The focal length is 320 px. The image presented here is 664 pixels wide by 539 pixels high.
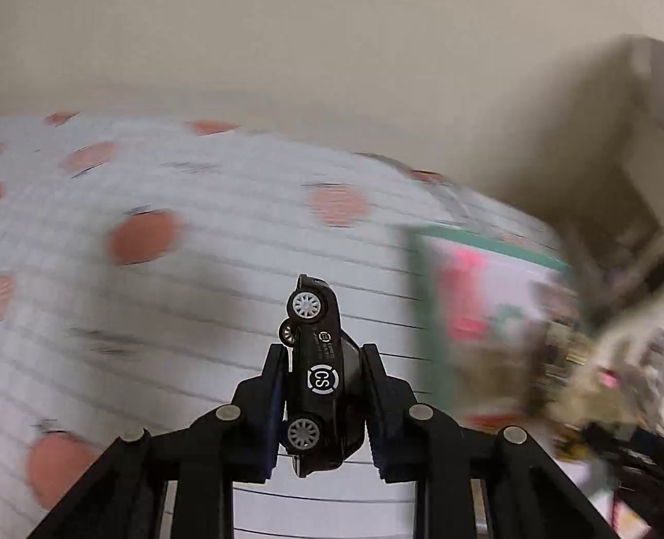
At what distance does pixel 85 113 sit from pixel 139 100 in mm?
97

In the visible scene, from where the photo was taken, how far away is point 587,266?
0.411 meters

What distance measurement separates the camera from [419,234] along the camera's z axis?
323 millimetres

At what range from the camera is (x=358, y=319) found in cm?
26.0

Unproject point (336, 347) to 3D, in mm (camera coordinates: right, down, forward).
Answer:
(2, 25, 101)

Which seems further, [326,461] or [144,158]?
[144,158]

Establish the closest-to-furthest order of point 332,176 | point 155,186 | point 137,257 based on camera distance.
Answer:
point 137,257
point 155,186
point 332,176

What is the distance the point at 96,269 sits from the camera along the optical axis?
0.724 ft

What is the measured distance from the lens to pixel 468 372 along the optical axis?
237 mm

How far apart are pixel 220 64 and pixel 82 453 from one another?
1.627 feet

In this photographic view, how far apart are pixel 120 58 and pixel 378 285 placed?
531 millimetres

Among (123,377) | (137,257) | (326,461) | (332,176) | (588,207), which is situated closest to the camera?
(326,461)

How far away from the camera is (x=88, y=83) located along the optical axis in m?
0.355

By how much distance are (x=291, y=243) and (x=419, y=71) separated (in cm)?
32.1

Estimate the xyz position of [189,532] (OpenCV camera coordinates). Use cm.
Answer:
(-2.6, 4.8, 3.9)

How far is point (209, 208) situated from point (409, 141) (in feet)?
1.110

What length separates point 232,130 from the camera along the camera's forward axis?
379 mm

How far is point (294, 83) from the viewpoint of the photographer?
0.409 metres

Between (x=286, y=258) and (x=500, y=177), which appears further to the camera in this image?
(x=500, y=177)

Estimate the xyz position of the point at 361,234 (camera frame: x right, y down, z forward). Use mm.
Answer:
(29, -35, 319)

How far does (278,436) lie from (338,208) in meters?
0.279

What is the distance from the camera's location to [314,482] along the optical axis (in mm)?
176

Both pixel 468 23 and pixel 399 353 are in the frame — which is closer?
pixel 399 353
